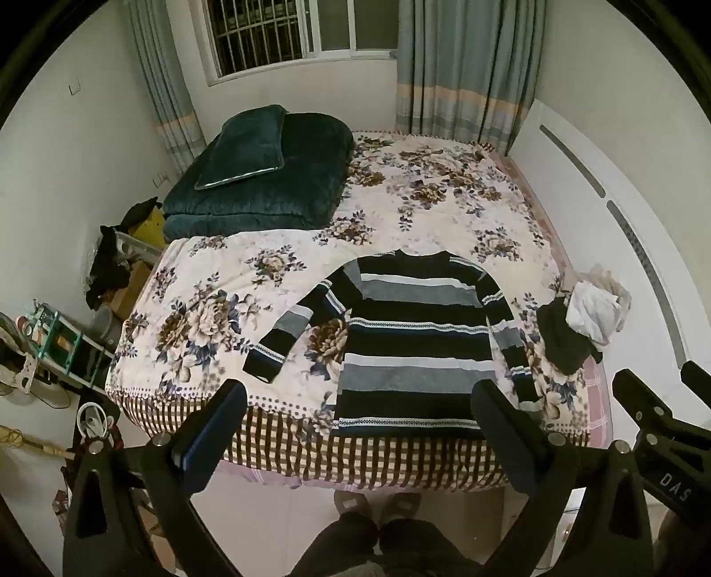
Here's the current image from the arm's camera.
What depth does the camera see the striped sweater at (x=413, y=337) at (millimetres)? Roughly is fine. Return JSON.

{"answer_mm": 736}

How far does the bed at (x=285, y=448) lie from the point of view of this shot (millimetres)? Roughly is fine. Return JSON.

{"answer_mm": 581}

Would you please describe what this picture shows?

The picture shows a bedroom where a striped long-sleeved sweater is laid out on a bed with a floral cover, with folded dark green bedding near the window and black gripper jaws in the foreground.

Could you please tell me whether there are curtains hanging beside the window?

Yes, there are curtains hanging beside the window.

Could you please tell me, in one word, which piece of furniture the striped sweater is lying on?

Bed

